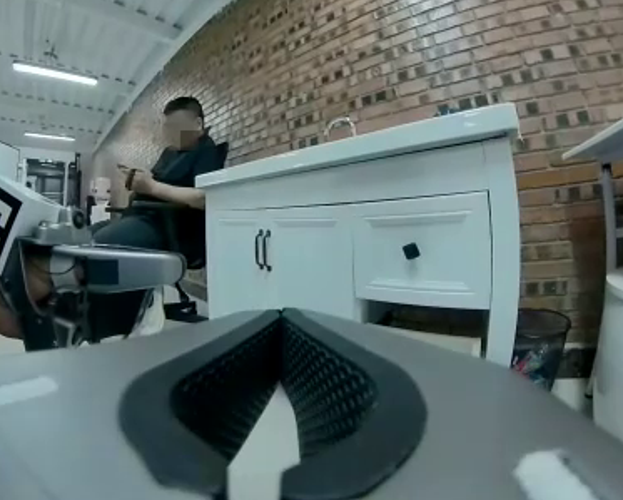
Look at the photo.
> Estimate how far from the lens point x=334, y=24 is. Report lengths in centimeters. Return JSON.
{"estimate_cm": 93.8}
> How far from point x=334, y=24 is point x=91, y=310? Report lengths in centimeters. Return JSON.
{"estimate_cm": 143.2}
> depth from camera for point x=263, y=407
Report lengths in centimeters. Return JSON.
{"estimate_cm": 11.1}
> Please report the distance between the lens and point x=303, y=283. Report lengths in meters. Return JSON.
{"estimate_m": 0.705}
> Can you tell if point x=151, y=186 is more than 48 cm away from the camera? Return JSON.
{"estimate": true}
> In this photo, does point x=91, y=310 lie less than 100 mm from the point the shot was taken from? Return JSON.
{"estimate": false}
